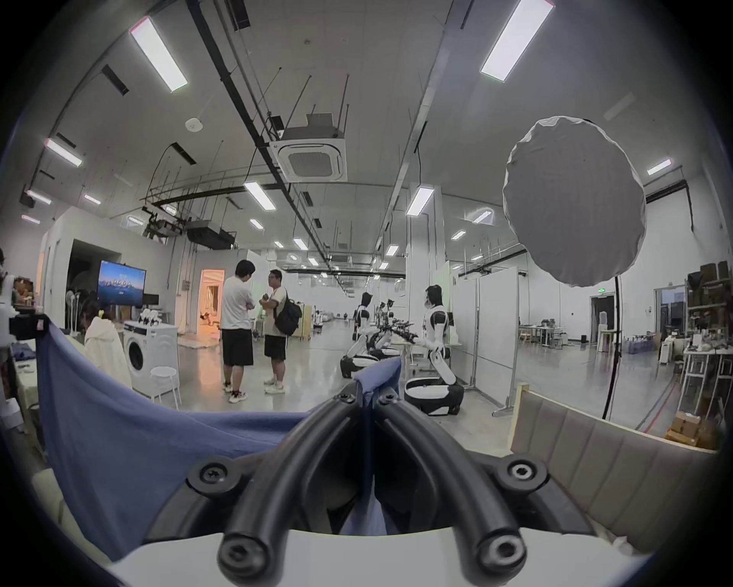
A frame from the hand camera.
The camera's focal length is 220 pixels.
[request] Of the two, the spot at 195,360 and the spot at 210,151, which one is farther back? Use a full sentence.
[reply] Looking at the spot at 195,360 and the spot at 210,151, the one further back is the spot at 210,151.
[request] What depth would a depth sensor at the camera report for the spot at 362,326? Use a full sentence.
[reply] The distance between the lens and the spot at 362,326 is 12.8 ft.
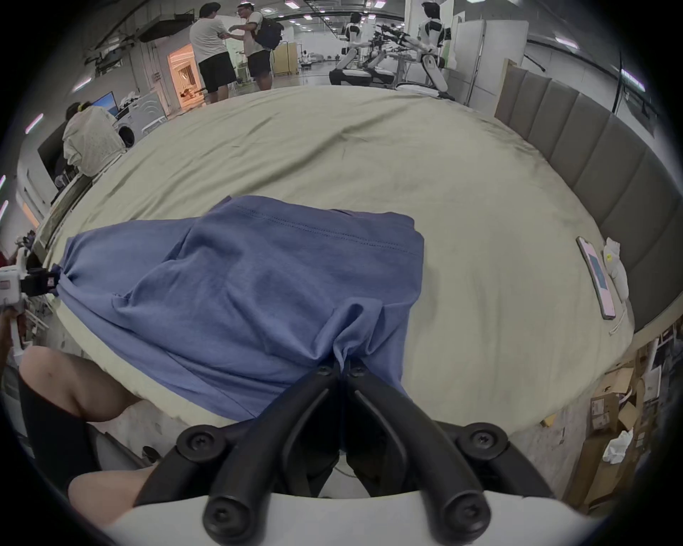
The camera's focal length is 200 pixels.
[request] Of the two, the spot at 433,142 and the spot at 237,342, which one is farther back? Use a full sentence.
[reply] Looking at the spot at 433,142 and the spot at 237,342, the one further back is the spot at 433,142.
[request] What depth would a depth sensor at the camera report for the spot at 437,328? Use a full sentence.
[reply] The distance between the lens and the spot at 437,328 is 0.4 ft.
